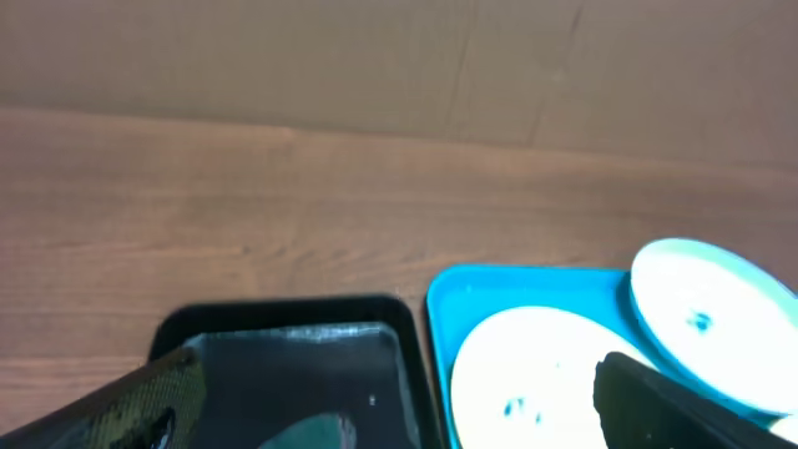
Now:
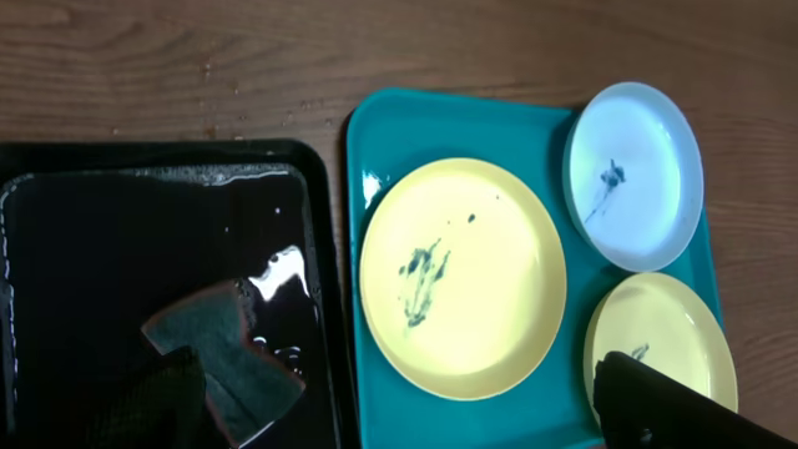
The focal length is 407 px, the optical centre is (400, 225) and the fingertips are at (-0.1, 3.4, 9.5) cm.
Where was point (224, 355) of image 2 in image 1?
out of view
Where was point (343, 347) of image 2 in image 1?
out of view
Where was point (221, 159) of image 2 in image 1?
[329, 319]
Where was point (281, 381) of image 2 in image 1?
out of view
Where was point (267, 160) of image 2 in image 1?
[364, 319]
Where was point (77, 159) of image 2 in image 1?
[233, 319]
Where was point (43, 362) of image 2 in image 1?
out of view
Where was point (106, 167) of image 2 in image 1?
[250, 328]
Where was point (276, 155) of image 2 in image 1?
[371, 312]
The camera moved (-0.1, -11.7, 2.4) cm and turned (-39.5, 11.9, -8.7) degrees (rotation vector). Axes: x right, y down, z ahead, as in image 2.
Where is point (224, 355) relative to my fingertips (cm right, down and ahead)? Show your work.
Match in image 1: out of view, so can't triangulate
Depth ≈ 24.8 cm
Right of the camera = (x - centre x) × depth / focal length = (224 - 400) × 24.8 / 407 = -10.7 cm
Down from the camera = (y - centre y) × depth / focal length = (355 - 225) × 24.8 / 407 = 7.9 cm
From the fingertips = (right, down, depth) - fingertips = (-10.7, 7.9, 24.8) - (-0.1, 3.4, 9.5) = (-10.6, 4.5, 15.3) cm
Between the fingers? no
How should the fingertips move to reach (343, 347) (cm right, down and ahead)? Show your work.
Match in image 1: out of view, so can't triangulate
Depth ≈ 26.4 cm
Right of the camera = (x - centre x) × depth / focal length = (343 - 400) × 26.4 / 407 = -3.7 cm
Down from the camera = (y - centre y) × depth / focal length = (347 - 225) × 26.4 / 407 = 7.9 cm
From the fingertips = (right, down, depth) - fingertips = (-3.7, 7.9, 26.4) - (-0.1, 3.4, 9.5) = (-3.6, 4.5, 16.9) cm
Between the fingers? no
